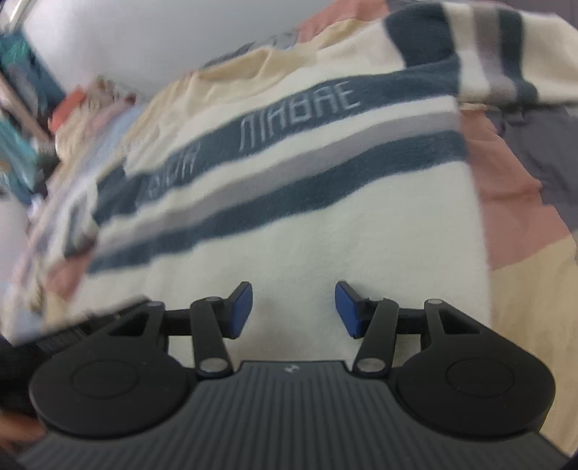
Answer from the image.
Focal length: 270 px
What's the distance from my viewpoint to the surface at (422, 118)? Tell me briefly.
=> Depth: 180 millimeters.
delta depth the surface at (253, 135) vs the surface at (512, 139)? Tell me briefly.
=> Looks like 90 millimeters.
Not the pixel distance, the real one: how far is the surface at (499, 72) from the surface at (512, 139)? Tell me briefly.
=> roughly 98 millimeters
